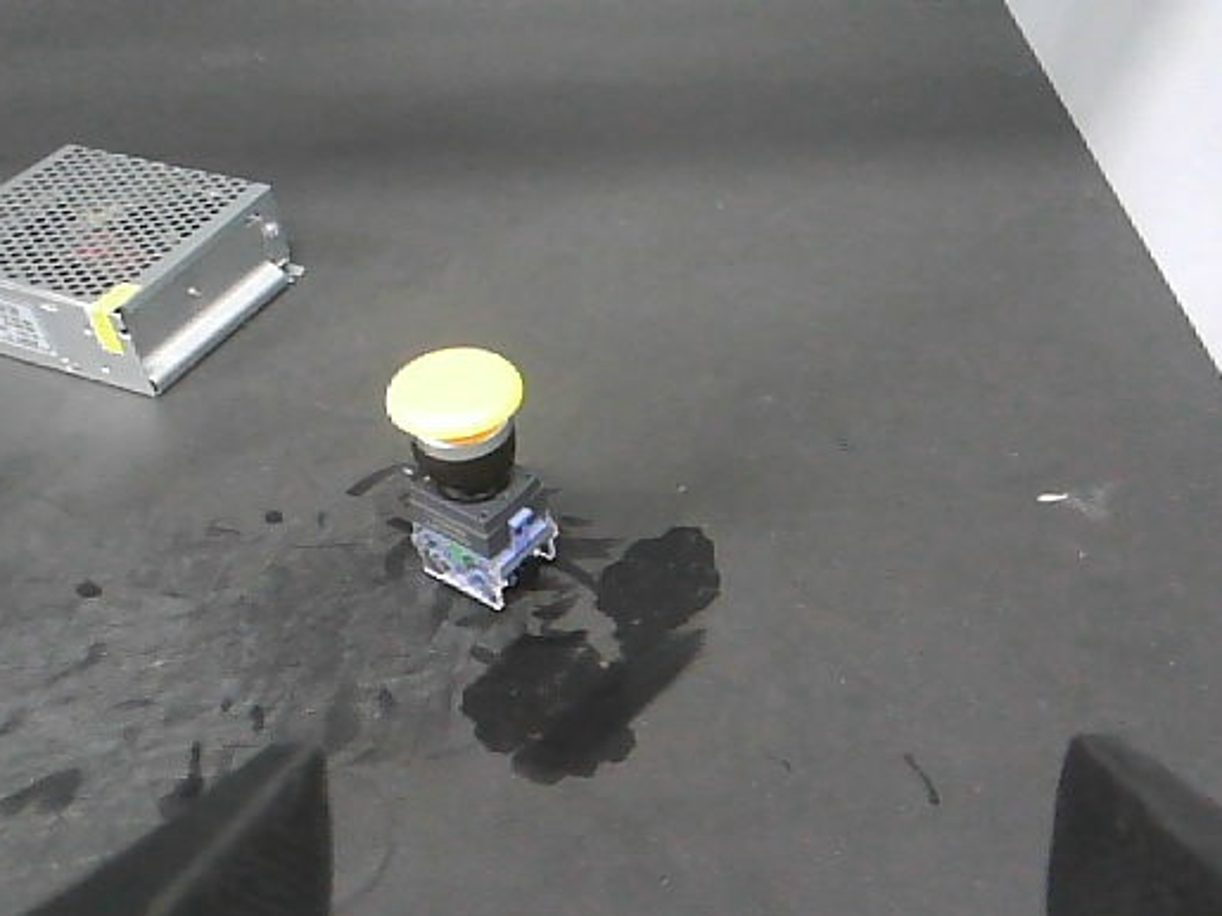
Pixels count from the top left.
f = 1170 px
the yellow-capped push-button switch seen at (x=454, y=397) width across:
38mm
